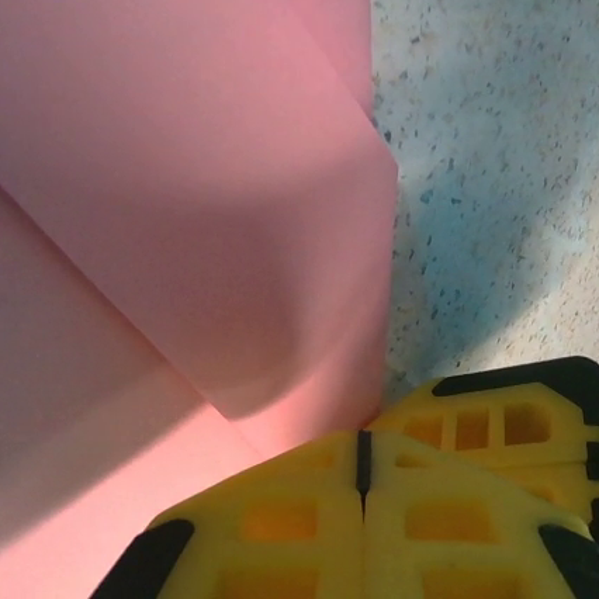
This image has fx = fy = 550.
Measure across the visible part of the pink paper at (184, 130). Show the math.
True size ≈ 4.9 cm
Edges: (61, 247), (299, 23)
Size in pixels = √((299 − 61)² + (247 − 23)²) = 327 px
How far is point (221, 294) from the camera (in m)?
0.092
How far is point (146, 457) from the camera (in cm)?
9.4
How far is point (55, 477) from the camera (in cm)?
8.3
